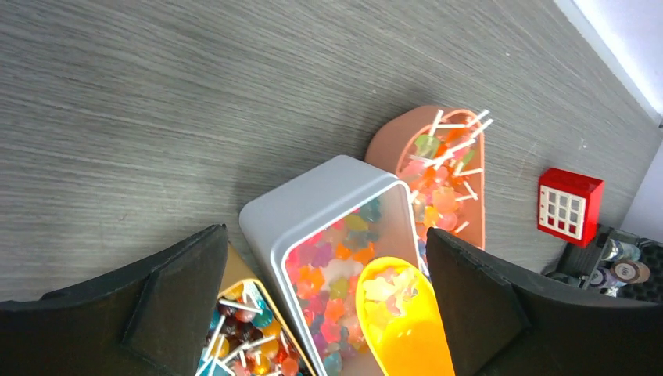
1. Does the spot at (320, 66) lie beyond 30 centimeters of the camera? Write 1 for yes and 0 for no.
0
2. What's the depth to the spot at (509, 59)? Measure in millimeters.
337 millimeters
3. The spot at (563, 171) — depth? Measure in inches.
17.9 inches
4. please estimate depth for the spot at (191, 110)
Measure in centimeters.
18.9 centimeters
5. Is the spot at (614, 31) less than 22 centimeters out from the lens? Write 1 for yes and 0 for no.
0
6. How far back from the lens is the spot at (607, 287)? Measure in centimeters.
60.6 centimeters
